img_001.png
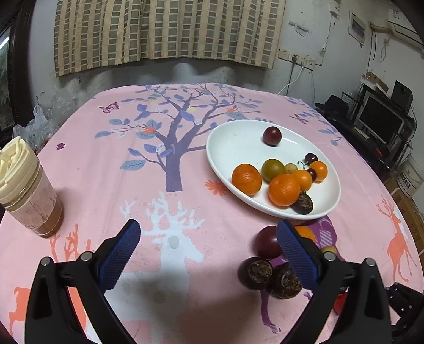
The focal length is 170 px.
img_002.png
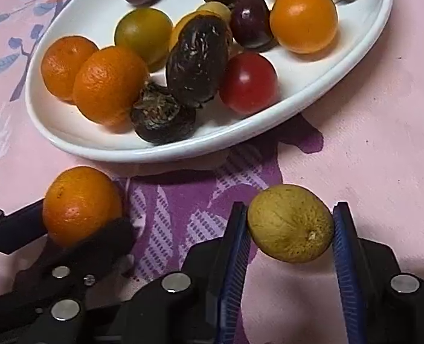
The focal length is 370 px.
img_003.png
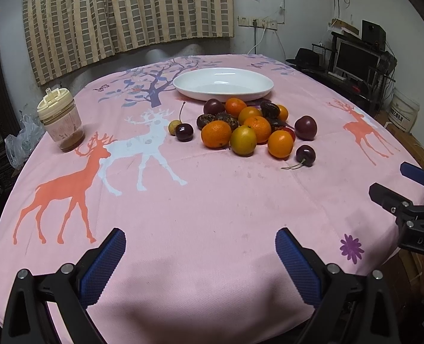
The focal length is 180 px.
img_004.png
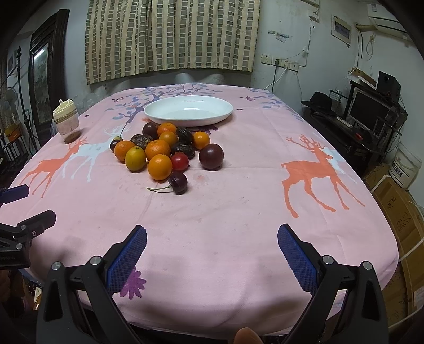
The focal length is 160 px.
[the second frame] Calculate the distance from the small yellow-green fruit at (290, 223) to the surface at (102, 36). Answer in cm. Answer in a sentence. Between the small yellow-green fruit at (290, 223) and the surface at (102, 36), the distance is 24.6 cm.
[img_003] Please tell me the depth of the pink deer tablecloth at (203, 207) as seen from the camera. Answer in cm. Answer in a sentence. Judging by eye, the pink deer tablecloth at (203, 207) is 19.7 cm from the camera.
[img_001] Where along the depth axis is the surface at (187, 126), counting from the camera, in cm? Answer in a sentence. Measured from the camera, the surface at (187, 126) is 36.5 cm away.
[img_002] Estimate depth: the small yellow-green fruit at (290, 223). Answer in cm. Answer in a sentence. The small yellow-green fruit at (290, 223) has a depth from the camera of 10.8 cm.
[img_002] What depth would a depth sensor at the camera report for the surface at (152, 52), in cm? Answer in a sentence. The range from the camera to the surface at (152, 52) is 21.9 cm.
